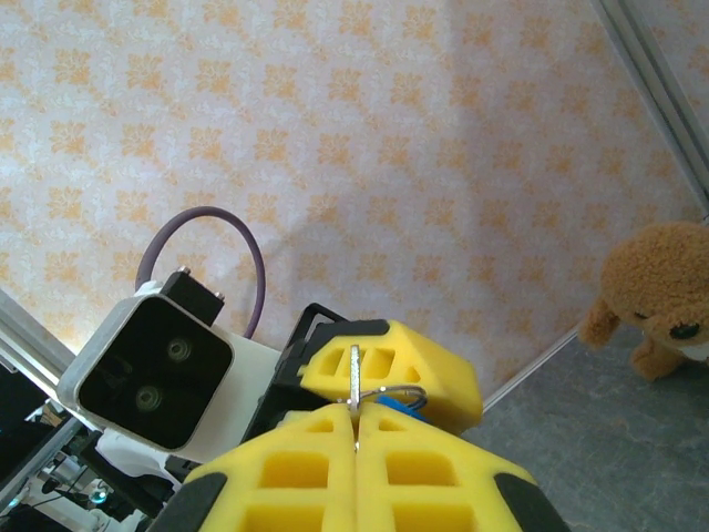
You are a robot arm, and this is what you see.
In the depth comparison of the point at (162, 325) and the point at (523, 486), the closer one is the point at (523, 486).
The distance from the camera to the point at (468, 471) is 0.07 m.
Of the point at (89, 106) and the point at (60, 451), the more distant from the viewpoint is the point at (60, 451).
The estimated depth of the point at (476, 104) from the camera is 0.68 m.
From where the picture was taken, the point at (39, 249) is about 0.64 m away.
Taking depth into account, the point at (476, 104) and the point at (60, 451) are 0.97 m apart.
